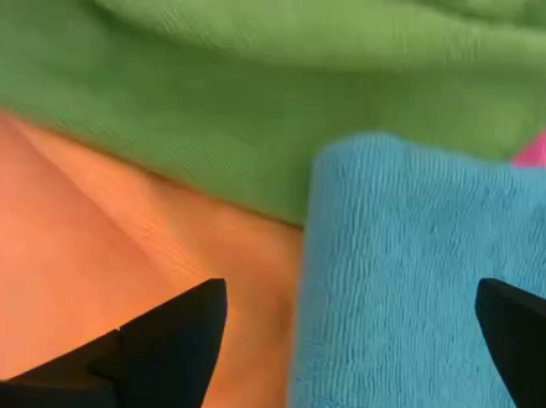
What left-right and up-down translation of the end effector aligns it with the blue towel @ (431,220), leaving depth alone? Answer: 3.4 cm right, then 0.1 cm up
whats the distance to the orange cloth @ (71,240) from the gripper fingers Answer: 11.0 cm
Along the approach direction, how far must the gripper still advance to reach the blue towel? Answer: 5.3 cm
